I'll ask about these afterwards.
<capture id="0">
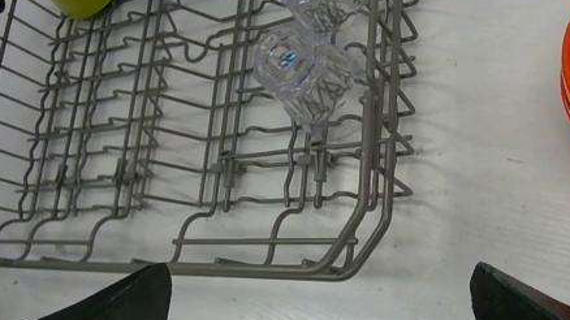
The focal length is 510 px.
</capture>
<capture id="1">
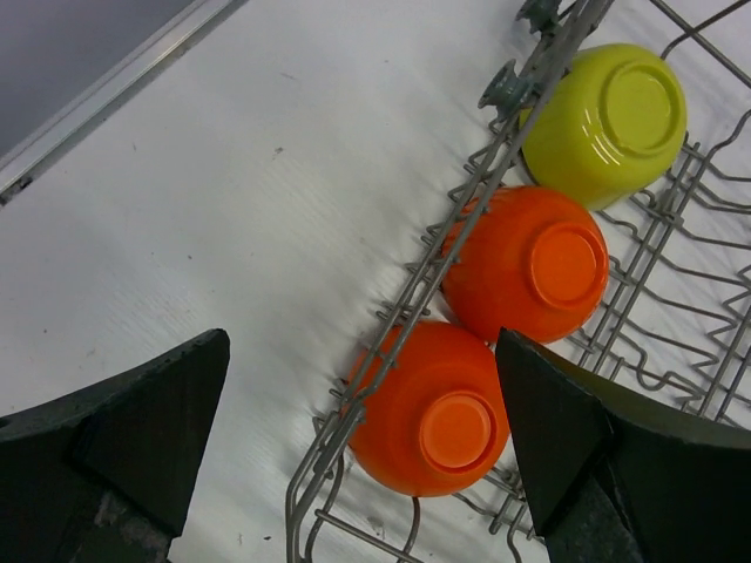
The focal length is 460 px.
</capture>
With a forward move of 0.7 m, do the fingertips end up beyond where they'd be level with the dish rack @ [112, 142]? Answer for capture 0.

Yes

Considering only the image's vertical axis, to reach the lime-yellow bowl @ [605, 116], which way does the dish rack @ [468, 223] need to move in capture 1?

Up

